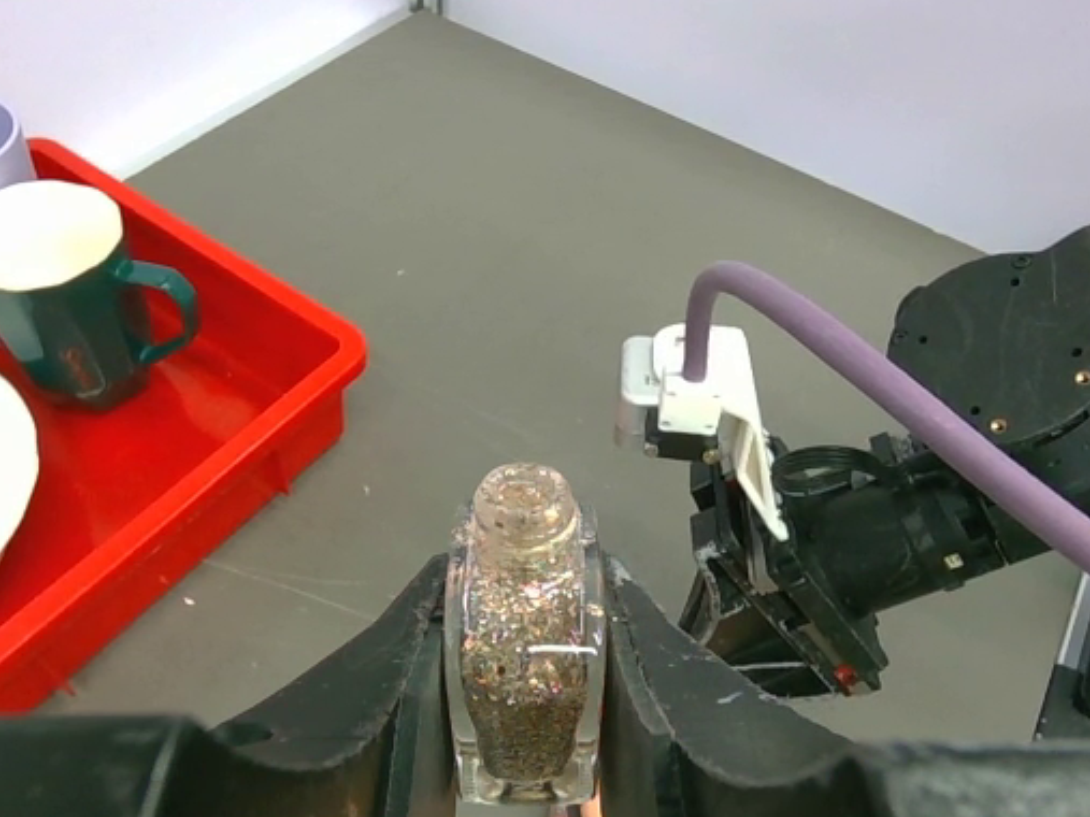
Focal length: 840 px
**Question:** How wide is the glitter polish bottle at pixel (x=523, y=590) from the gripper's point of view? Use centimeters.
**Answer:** 2.0 cm

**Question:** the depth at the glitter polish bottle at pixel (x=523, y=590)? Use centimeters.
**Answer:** 10.5 cm

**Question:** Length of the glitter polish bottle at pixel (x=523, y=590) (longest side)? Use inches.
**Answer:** 1.8 in

